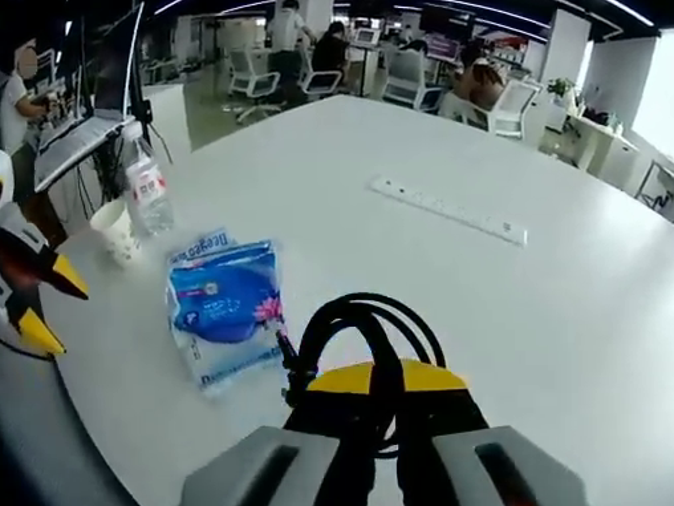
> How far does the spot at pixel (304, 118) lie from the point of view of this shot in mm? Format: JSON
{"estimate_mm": 764}
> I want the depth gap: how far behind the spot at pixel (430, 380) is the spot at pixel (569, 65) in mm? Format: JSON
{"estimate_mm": 2794}
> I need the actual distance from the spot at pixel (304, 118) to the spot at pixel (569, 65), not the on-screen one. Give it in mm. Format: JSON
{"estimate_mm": 5626}
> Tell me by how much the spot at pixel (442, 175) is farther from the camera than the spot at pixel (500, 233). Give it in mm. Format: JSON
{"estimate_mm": 130}
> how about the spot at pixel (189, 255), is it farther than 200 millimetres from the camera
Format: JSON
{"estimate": true}
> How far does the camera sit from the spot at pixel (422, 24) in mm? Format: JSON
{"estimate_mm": 2251}
